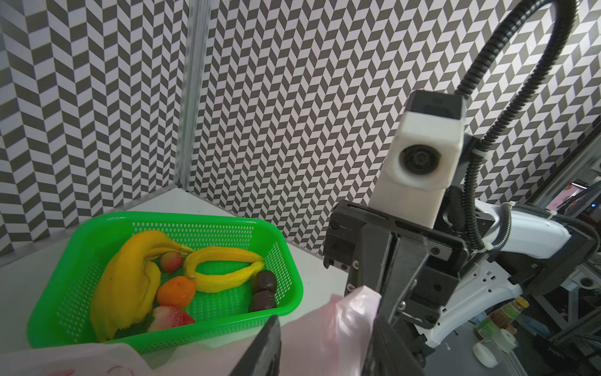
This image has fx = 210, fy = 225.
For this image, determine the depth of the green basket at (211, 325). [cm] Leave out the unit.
33.1

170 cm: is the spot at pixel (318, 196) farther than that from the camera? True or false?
False

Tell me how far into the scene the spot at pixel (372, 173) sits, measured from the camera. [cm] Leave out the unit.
63.8

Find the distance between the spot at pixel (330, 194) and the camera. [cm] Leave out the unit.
68.5

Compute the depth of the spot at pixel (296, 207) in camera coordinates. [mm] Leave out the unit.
723

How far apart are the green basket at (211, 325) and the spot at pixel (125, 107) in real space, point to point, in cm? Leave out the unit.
49.0

